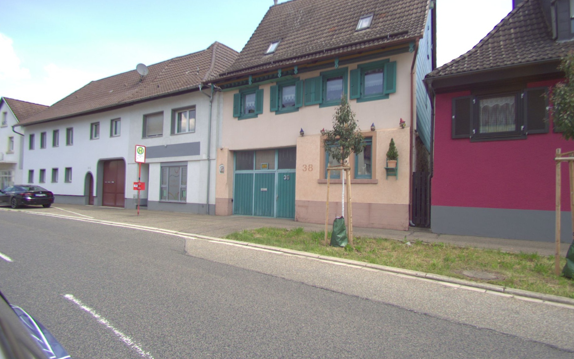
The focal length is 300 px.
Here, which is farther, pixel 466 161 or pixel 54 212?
pixel 54 212

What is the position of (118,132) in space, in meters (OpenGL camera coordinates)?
(-10.60, 2.87, -18.99)

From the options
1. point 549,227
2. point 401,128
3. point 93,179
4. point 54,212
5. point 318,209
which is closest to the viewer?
point 549,227

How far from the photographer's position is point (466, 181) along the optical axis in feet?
29.1

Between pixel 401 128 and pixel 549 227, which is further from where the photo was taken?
pixel 401 128

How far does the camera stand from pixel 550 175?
26.0 ft

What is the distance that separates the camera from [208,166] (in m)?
14.4

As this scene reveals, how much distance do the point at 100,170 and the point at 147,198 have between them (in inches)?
222

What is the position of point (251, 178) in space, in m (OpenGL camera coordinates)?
(-1.60, 0.04, -13.58)

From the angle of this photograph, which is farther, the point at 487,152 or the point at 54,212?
the point at 54,212

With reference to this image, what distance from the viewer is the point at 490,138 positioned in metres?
8.62

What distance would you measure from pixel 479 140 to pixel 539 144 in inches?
52.2

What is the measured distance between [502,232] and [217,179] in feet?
35.5

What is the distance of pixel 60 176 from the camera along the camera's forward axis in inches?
856

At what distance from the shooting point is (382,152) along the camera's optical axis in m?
10.2

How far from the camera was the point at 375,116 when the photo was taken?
10.5 m

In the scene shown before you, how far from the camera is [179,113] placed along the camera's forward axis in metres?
16.3

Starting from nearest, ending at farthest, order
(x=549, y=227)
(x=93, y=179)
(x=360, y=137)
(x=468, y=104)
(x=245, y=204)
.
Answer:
(x=360, y=137) → (x=549, y=227) → (x=468, y=104) → (x=245, y=204) → (x=93, y=179)

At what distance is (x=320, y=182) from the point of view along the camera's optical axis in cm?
1130

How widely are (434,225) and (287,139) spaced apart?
613 cm

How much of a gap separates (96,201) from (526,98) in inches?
872

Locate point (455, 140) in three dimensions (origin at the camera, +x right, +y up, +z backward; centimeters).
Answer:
(496, 111, -905)

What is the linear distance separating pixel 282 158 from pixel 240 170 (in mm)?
2313
